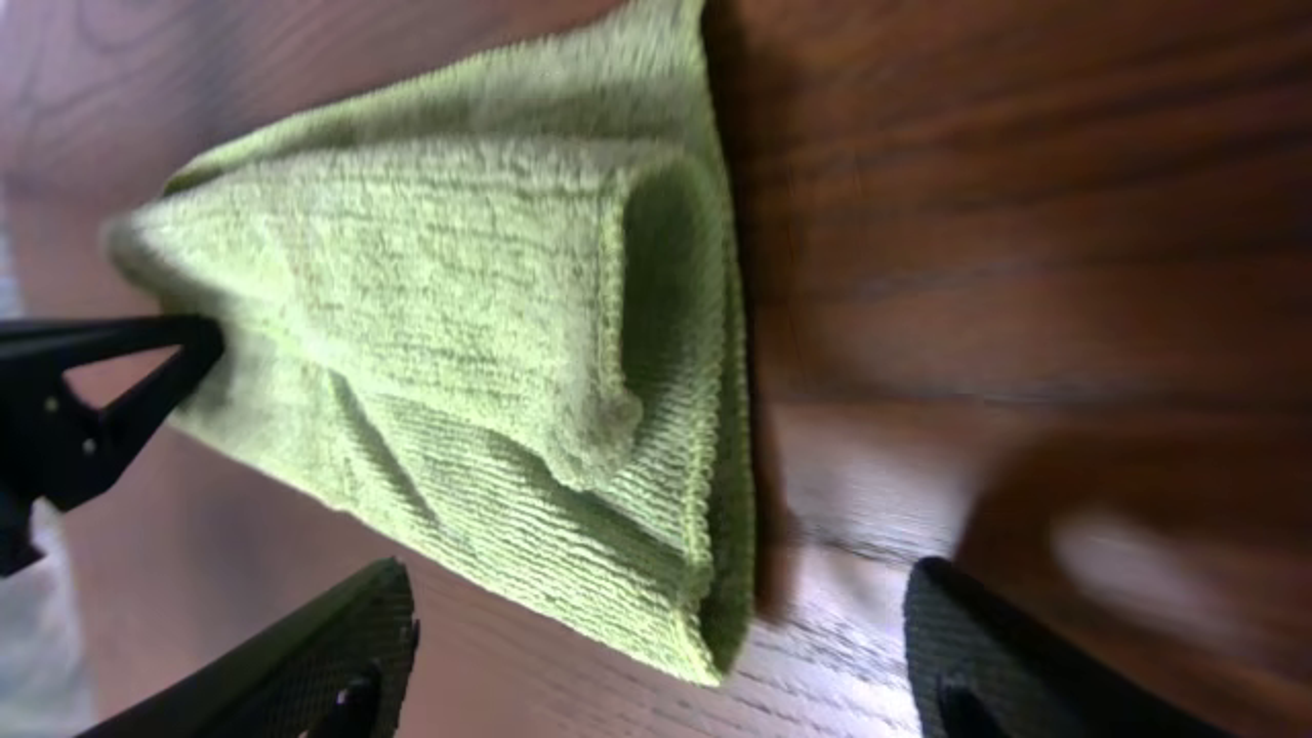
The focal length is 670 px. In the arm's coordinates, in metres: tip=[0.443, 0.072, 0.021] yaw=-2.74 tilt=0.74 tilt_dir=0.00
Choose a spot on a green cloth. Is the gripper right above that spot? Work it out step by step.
Green cloth: pixel (447, 247)
Spot straight below the gripper: (769, 537)
Gap right in the picture ≈ -0.071 m
Gap up in the picture ≈ 0.052 m
Picture right, in the arm's axes = (cos(yaw), sin(yaw)) = (cos(-2.74), sin(-2.74)) = (-0.920, -0.391)
Picture up, in the arm's axes = (-sin(yaw), cos(yaw)) = (0.391, -0.920)
Move = gap right * picture right + gap up * picture up = -0.071 * (-0.920, -0.391) + 0.052 * (0.391, -0.920) = (0.086, -0.020) m
Target = tip + move = (0.443, 0.072) + (0.086, -0.020) = (0.529, 0.052) m
Length of the move = sqrt(0.086^2 + (-0.020)^2) = 0.088 m
Lined up (within 0.02 m)? 0.088 >= 0.02, so no
